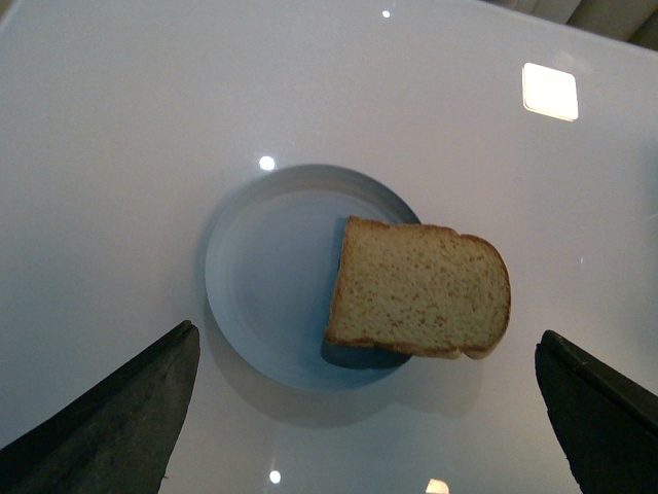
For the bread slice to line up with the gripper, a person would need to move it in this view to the left.
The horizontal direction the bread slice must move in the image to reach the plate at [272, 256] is left.
